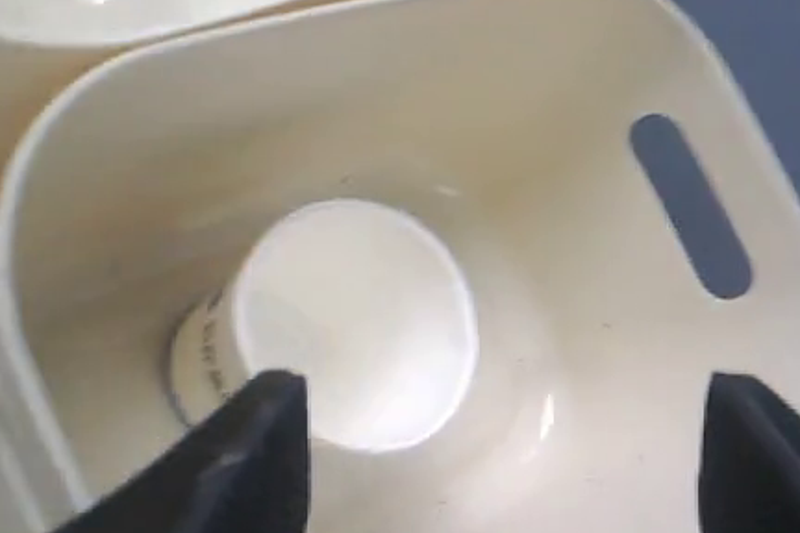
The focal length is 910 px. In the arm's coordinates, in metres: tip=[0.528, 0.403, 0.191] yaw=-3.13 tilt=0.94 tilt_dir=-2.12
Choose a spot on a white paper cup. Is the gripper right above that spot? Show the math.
White paper cup: at (343, 324)
Going straight down, the gripper lands at: (84, 513)
Error right in the picture ≈ 0.037 m
Error up in the picture ≈ 0.047 m
Picture right, in the arm's axes = (cos(yaw), sin(yaw)) = (cos(-3.13), sin(-3.13)) = (-1.000, -0.012)
Picture up, in the arm's axes = (-sin(yaw), cos(yaw)) = (0.012, -1.000)
Move = error right · picture right + error up · picture up = 0.037 · (-1.000, -0.012) + 0.047 · (0.012, -1.000) = (-0.036, -0.047) m
New position = tip + move = (0.528, 0.403) + (-0.036, -0.047) = (0.492, 0.356) m
Length of the move = √((-0.036)² + (-0.047)²) = 0.059 m
Lined up (within 0.02 m)? 0.059 ≥ 0.02, so no
